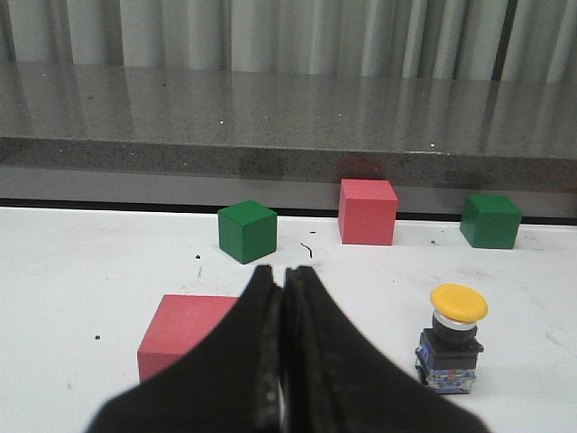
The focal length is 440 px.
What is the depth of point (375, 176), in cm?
57.0
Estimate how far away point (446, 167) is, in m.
0.56
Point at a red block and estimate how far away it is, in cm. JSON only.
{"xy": [185, 329], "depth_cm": 29.1}
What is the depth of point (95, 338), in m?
0.37
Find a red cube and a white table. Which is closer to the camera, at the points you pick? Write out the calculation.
Red cube: at (367, 213), depth: about 51.0 cm
White table: at (90, 271), depth: about 46.2 cm
Comparison: 46.2 < 51.0
Answer: white table
